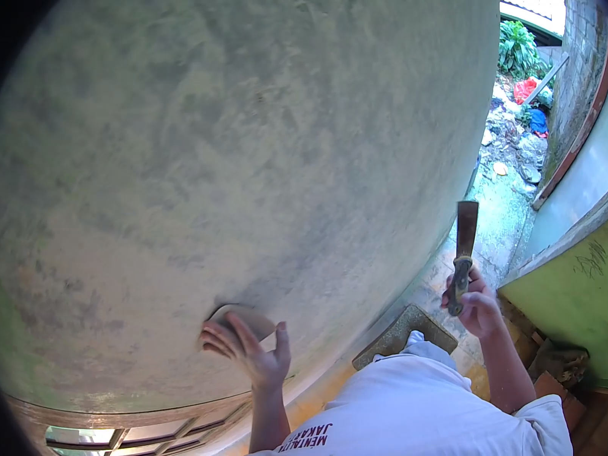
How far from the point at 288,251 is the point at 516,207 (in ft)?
7.10

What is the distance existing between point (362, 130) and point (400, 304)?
160.8cm

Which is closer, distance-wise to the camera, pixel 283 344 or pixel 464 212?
pixel 464 212

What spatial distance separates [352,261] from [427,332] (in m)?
1.08

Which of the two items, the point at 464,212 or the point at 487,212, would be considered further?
the point at 487,212

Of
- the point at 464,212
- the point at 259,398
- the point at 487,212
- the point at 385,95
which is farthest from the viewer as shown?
the point at 487,212

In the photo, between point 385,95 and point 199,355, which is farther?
point 199,355

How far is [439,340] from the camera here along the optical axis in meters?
1.11

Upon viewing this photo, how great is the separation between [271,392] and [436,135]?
56.3cm

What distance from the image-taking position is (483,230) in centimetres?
149.0

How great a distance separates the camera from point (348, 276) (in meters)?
0.50

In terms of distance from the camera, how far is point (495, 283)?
128.4cm

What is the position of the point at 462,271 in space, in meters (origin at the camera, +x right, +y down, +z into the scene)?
(0.238, 0.063, 0.289)

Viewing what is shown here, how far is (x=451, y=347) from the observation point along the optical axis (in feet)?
3.43

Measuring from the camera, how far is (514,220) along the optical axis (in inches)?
53.93

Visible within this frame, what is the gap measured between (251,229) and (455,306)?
329mm

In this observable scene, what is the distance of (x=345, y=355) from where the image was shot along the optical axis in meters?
1.54

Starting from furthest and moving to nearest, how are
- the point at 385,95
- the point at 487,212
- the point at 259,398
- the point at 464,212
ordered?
1. the point at 487,212
2. the point at 259,398
3. the point at 464,212
4. the point at 385,95

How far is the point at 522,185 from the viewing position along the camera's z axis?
1383mm

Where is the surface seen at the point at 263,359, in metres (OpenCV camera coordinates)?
(-0.062, 0.185, 0.291)

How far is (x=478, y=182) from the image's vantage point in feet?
5.44

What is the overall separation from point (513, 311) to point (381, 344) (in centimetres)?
113.3

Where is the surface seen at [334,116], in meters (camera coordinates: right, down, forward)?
(0.027, -0.108, 0.207)
